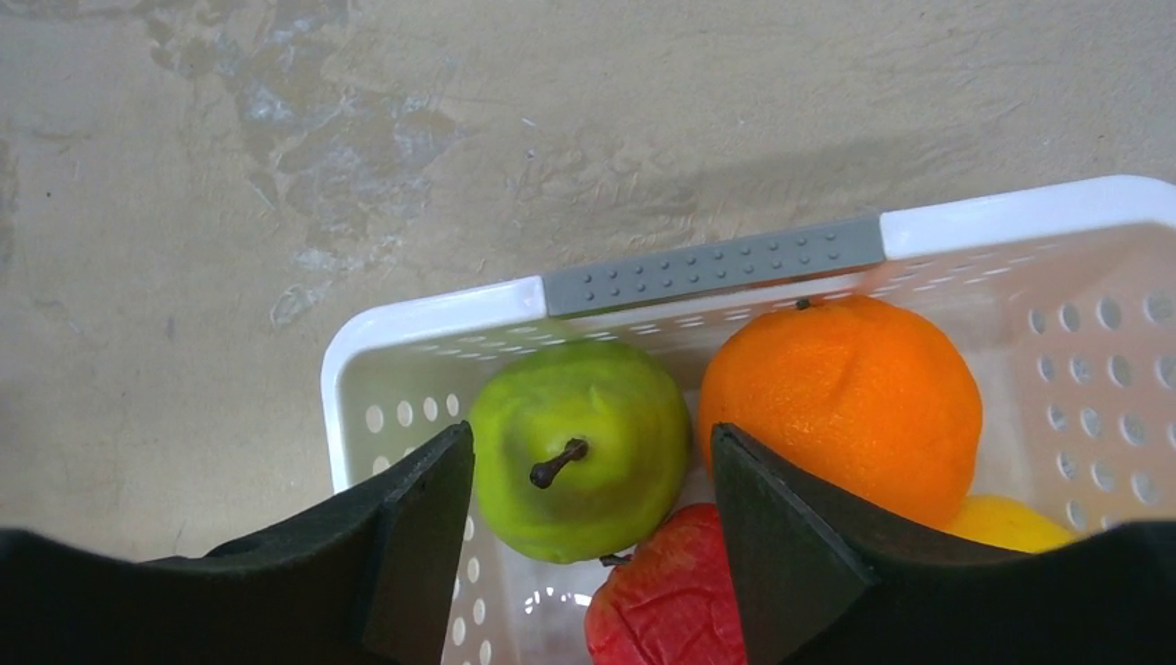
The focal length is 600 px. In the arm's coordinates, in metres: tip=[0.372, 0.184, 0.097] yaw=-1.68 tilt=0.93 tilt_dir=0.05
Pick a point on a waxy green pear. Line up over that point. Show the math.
Waxy green pear: at (583, 416)
Spot straight below the gripper: (591, 447)
Error right in the image ≈ -0.001 m
Error up in the image ≈ 0.008 m
Image right, in the arm's axes = (cos(yaw), sin(yaw)) = (cos(-1.68), sin(-1.68)) = (-0.109, -0.994)
Image up, in the arm's axes = (-sin(yaw), cos(yaw)) = (0.994, -0.109)
Move = error right × image right + error up × image up = -0.001 × (-0.109, -0.994) + 0.008 × (0.994, -0.109) = (0.008, 0.000) m
Goal = tip + move = (0.372, 0.184) + (0.008, 0.000) = (0.380, 0.184) m
Length of the move = √(0.008² + 0.000²) = 0.008 m
Lined up to begin with (within 0.02 m)? 0.008 < 0.02, so yes
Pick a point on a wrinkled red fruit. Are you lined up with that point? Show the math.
Wrinkled red fruit: at (666, 617)
Spot straight below the gripper: (591, 447)
Error right in the image ≈ 0.016 m
Error up in the image ≈ -0.047 m
Image right, in the arm's axes = (cos(yaw), sin(yaw)) = (cos(-1.68), sin(-1.68)) = (-0.109, -0.994)
Image up, in the arm's axes = (-sin(yaw), cos(yaw)) = (0.994, -0.109)
Move = error right × image right + error up × image up = 0.016 × (-0.109, -0.994) + (-0.047) × (0.994, -0.109) = (-0.048, -0.011) m
Goal = tip + move = (0.372, 0.184) + (-0.048, -0.011) = (0.324, 0.173) m
Length of the move = √((-0.048)² + (-0.011)²) = 0.049 m
Lined up (within 0.02 m)? 0.049 ≥ 0.02, so no
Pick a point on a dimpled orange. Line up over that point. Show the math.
Dimpled orange: at (839, 402)
Spot straight below the gripper: (591, 447)
Error right in the image ≈ 0.060 m
Error up in the image ≈ 0.011 m
Image right, in the arm's axes = (cos(yaw), sin(yaw)) = (cos(-1.68), sin(-1.68)) = (-0.109, -0.994)
Image up, in the arm's axes = (-sin(yaw), cos(yaw)) = (0.994, -0.109)
Move = error right × image right + error up × image up = 0.060 × (-0.109, -0.994) + 0.011 × (0.994, -0.109) = (0.004, -0.061) m
Goal = tip + move = (0.372, 0.184) + (0.004, -0.061) = (0.376, 0.123) m
Length of the move = √(0.004² + (-0.061)²) = 0.061 m
Lined up to begin with (within 0.02 m)? 0.061 ≥ 0.02, so no
